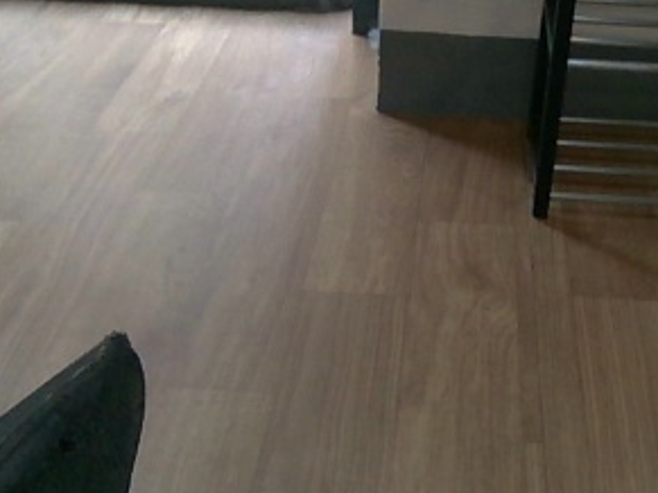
How far is the spot at <381, 173> from where the picture was taken?
=> ~1.063m
Roughly how far is the spot at <381, 173> from the spot at <152, 186> in the actual scene?
=> ~0.268m
Compute the depth of the spot at <127, 396> in camera coordinates.
=> ~0.099m
